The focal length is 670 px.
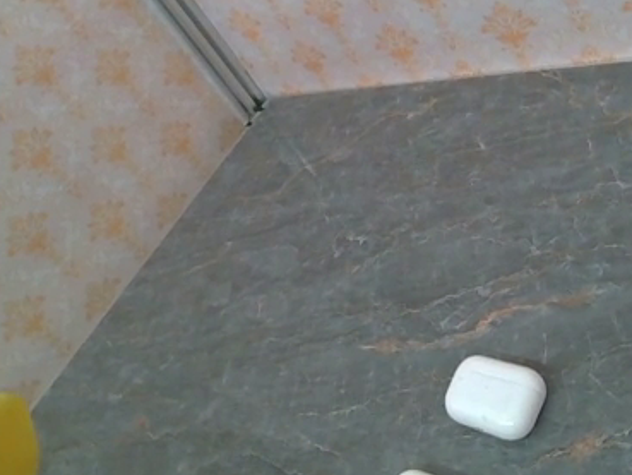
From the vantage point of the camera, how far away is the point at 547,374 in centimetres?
41.4

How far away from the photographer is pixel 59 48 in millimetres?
785

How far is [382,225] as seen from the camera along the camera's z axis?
0.596m

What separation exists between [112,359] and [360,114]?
365mm

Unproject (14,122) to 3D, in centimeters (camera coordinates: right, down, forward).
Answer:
(-33.5, -12.9, 75.9)

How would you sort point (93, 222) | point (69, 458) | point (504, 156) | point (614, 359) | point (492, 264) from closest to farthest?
point (614, 359) → point (492, 264) → point (504, 156) → point (69, 458) → point (93, 222)

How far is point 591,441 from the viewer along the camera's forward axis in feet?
1.223

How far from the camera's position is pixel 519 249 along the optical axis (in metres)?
0.490

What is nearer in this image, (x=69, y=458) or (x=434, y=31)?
(x=69, y=458)

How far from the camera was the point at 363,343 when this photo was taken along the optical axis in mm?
517

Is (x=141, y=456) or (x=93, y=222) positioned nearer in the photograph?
(x=141, y=456)

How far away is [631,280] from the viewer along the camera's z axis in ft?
1.385

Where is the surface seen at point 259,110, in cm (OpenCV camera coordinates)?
(-8.0, -18.3, 95.6)

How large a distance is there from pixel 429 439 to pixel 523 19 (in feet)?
1.316

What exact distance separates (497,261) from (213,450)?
259 mm

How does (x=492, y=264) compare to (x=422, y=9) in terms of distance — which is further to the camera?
(x=422, y=9)

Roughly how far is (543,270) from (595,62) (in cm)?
24.7

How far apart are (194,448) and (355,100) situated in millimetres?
420

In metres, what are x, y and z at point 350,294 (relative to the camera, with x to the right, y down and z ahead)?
(0.029, 0.046, 0.562)

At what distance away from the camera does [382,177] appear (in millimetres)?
644

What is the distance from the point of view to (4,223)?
762 millimetres

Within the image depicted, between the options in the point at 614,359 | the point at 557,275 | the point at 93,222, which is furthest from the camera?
the point at 93,222

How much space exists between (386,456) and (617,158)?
0.909 feet
